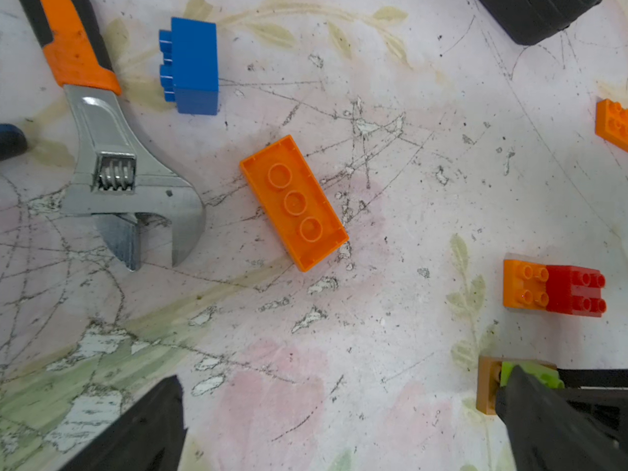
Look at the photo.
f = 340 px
Question: If objects were handed over in order from the top of the image to the bottom, which of the blue brick seen at 190,64 or the upturned orange brick seen at 293,202 would be handed over first?
Answer: the blue brick

Question: A speaker who always confuses left and right asks for 'the left one' of the blue brick seen at 190,64 and the upturned orange brick seen at 293,202 in this picture. Which do they actually want, the upturned orange brick seen at 293,202 or the blue brick seen at 190,64?
Answer: the upturned orange brick

Question: Reading the image from left to right, which do you come to first, the blue brick seen at 190,64 or the upturned orange brick seen at 293,202?
Answer: the blue brick

Question: Suppose the gripper picks items starting from the bottom of the frame and working up. Which of the blue brick seen at 190,64 or the upturned orange brick seen at 293,202 does it pick second?
Answer: the blue brick

